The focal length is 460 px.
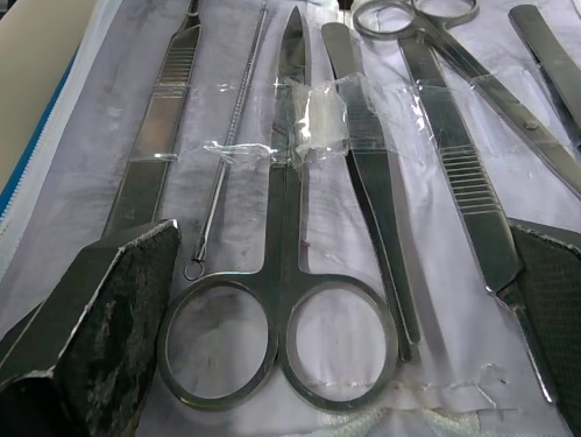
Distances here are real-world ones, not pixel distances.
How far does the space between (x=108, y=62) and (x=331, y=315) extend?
10.4 centimetres

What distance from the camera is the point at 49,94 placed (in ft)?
0.43

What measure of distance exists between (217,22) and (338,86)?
2.18 inches

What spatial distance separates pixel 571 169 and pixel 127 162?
10.9 centimetres

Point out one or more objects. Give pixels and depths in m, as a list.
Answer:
- instruments [284,210]: 0.105 m

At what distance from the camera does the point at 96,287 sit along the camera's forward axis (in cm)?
6.4

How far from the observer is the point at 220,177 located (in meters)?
0.11

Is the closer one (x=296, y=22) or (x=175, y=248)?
(x=175, y=248)

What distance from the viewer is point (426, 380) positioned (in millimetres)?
82

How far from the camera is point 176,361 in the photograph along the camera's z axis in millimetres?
86

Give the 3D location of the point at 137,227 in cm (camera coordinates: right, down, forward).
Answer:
(-3.2, 0.2, 9.6)

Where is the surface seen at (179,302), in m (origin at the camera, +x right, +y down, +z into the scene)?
(-0.022, 0.017, 0.091)

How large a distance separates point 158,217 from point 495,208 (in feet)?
0.25

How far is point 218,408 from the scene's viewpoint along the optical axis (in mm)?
80

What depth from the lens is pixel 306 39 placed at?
14.1 centimetres

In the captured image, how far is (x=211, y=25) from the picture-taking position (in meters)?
0.15

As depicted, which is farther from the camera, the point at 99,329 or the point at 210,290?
the point at 210,290

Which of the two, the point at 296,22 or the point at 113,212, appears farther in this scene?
the point at 296,22
